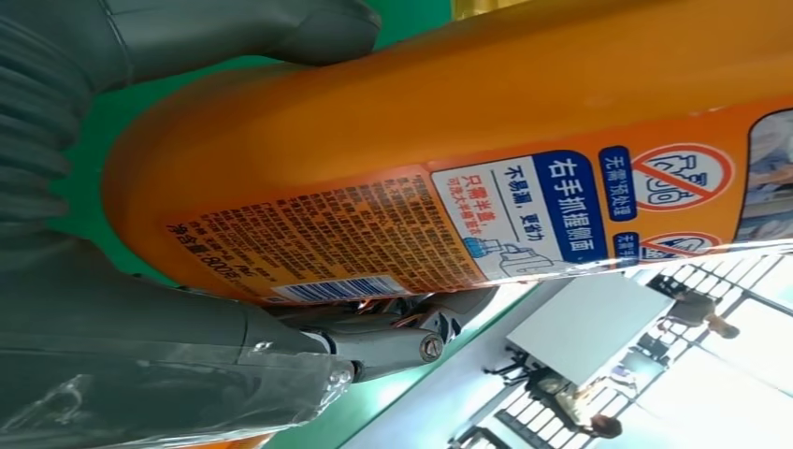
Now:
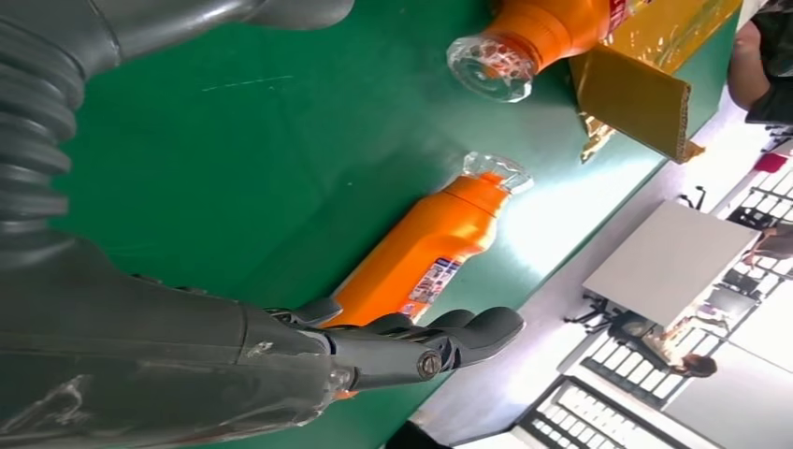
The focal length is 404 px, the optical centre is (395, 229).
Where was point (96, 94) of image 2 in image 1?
out of view
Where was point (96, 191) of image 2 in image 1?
out of view
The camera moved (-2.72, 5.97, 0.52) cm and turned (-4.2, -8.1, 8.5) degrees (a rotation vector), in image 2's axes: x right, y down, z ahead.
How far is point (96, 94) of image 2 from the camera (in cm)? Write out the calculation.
Same point in image 1: out of view, so can't triangulate
Estimated depth ≈ 20.2 cm
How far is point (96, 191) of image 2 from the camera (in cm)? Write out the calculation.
Same point in image 1: out of view, so can't triangulate
Estimated depth ≈ 22.1 cm
